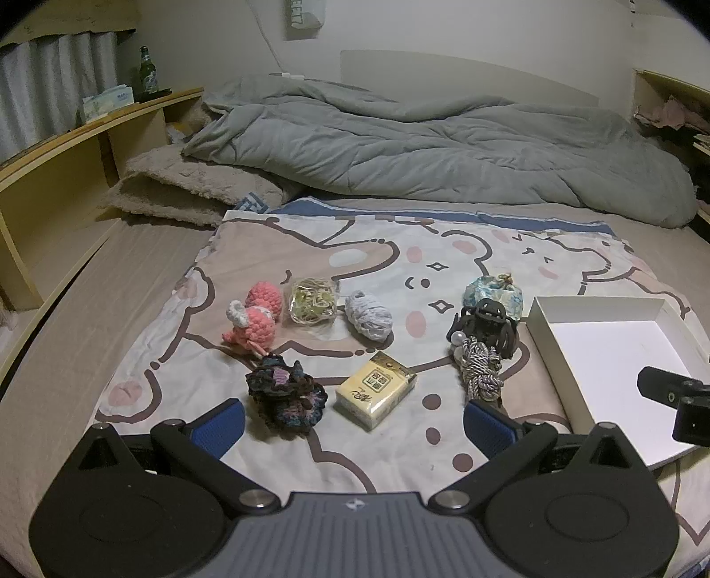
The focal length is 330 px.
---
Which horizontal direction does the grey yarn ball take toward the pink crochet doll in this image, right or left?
left
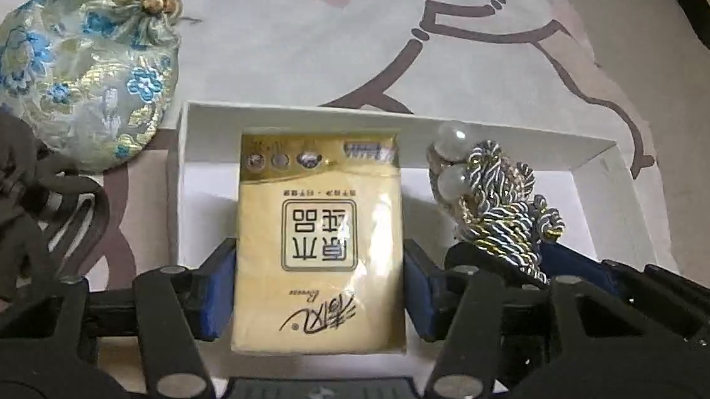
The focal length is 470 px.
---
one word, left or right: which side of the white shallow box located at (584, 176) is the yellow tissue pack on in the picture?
left
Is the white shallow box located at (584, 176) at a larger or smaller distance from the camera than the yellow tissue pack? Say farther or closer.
farther
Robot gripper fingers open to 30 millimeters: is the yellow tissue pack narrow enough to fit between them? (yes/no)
no
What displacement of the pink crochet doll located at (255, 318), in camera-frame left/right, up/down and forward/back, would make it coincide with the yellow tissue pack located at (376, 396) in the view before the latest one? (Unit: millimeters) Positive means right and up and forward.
140, -81, -46
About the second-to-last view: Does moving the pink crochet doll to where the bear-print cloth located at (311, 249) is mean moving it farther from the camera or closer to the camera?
farther
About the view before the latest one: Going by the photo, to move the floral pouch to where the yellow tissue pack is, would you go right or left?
left
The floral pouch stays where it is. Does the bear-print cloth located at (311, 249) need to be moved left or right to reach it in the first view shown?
right
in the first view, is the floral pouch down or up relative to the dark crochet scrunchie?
up
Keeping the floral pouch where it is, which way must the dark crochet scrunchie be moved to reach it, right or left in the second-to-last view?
right
